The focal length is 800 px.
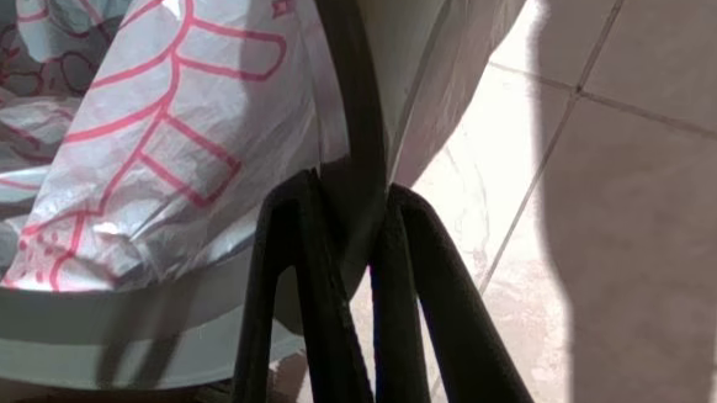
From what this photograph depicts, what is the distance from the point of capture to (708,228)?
0.461 meters

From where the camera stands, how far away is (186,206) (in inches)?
7.07

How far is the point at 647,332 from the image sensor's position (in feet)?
1.672

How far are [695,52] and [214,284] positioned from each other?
12.56 inches

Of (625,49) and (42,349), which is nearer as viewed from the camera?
(42,349)

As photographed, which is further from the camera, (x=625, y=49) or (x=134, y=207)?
(x=625, y=49)

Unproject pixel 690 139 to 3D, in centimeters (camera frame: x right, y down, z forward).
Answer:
(17.2, -3.2, 43.4)

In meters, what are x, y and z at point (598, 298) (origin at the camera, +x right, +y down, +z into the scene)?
(0.146, 0.061, 0.503)

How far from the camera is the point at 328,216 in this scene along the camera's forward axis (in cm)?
11.5

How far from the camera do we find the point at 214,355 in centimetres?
17.0

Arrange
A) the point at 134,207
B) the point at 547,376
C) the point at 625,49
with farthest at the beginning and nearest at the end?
the point at 547,376 → the point at 625,49 → the point at 134,207

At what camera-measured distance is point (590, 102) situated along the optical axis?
0.435 meters

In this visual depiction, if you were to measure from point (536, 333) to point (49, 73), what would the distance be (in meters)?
0.383

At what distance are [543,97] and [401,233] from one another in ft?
1.123

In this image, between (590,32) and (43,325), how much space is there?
0.316 m

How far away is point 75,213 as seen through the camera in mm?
189

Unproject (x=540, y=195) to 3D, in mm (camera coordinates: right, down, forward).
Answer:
(104, -3, 472)

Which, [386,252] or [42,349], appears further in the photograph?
[42,349]

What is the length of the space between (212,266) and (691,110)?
0.326 m

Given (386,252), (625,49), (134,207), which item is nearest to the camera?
(386,252)

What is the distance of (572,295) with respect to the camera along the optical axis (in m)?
0.506

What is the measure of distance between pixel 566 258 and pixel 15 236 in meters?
0.360

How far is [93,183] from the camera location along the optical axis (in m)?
0.187
